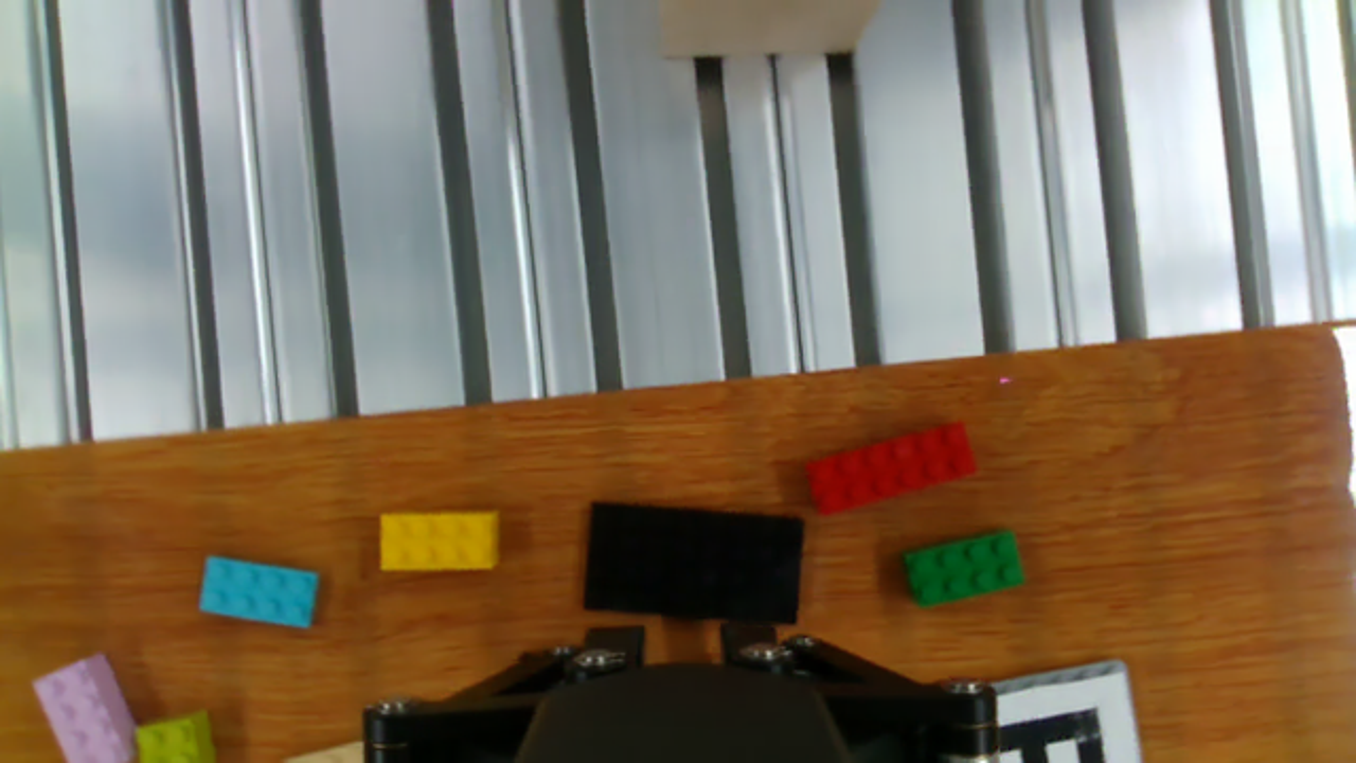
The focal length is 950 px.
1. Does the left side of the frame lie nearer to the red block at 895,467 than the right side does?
No
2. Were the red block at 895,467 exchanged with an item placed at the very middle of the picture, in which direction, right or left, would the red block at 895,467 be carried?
Left
